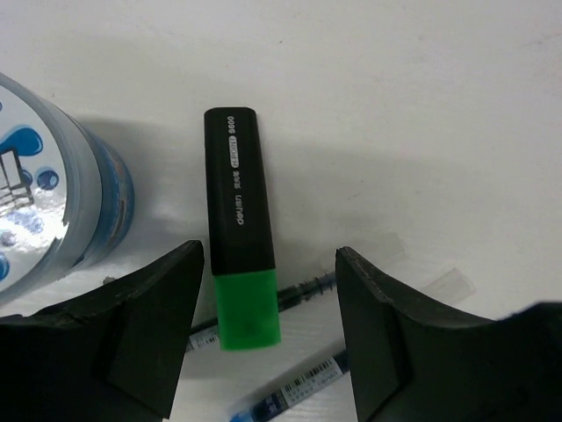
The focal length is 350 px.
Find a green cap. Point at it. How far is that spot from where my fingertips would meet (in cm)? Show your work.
Where the fingertips would meet: pixel (267, 252), depth: about 14.9 cm
Green cap: pixel (247, 294), depth: about 14.4 cm
Forward = object depth - fingertip depth = 14.4 - 14.9 = -0.5 cm
Right of the fingertips: about -0.8 cm
Down from the fingertips: about 1.7 cm
Straight-line distance = sqrt(forward^2 + right^2 + down^2) = sqrt((-0.5)^2 + (-0.8)^2 + 1.7^2) = 1.9 cm
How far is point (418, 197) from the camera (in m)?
0.185
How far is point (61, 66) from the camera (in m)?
0.149
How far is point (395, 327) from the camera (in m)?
0.073
